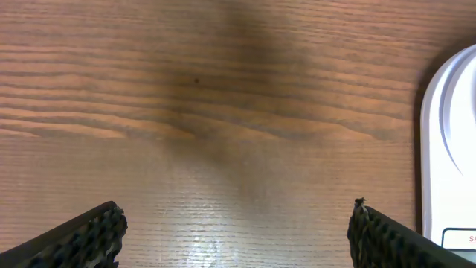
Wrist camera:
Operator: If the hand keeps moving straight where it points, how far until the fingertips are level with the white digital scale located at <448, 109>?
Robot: 11.2cm
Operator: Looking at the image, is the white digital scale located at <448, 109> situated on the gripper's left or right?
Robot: right
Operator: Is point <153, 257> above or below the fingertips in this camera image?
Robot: below
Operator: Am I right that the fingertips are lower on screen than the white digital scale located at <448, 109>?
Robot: yes
